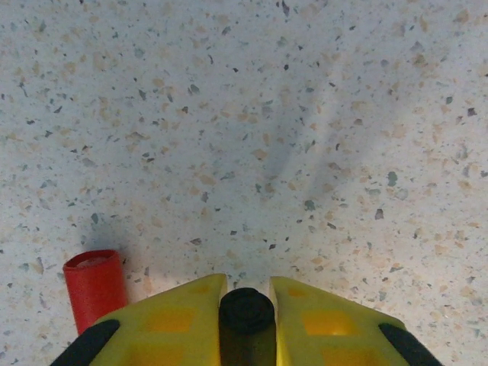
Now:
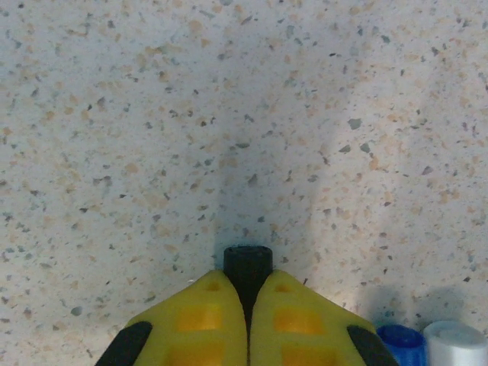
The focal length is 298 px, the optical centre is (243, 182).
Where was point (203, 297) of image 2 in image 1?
on the gripper
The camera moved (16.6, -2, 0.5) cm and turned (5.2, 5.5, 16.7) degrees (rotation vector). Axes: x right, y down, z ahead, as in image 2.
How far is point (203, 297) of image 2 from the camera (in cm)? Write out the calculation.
In image 1: it moves with the camera, so can't triangulate
Estimated depth ~ 7.4 cm
